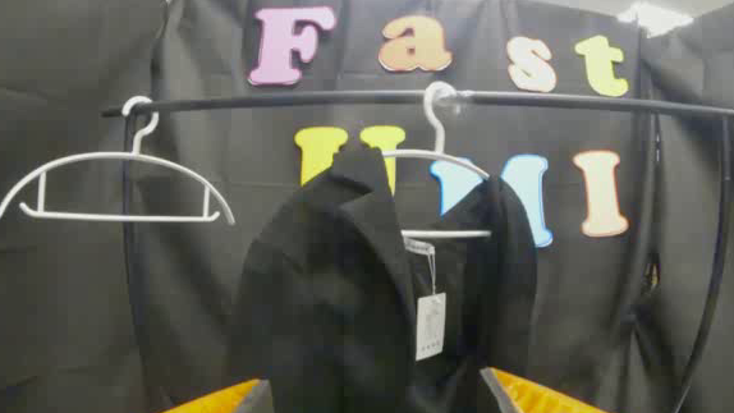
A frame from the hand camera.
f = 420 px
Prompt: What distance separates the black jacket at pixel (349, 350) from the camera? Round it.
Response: It's about 38 cm away.

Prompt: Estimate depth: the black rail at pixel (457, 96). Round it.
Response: Around 45 cm.

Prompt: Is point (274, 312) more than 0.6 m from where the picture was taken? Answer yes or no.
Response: No

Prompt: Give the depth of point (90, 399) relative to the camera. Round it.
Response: 79 cm, roughly.

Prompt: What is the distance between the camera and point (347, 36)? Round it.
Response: It's 117 cm away.

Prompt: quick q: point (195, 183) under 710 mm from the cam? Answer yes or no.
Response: No

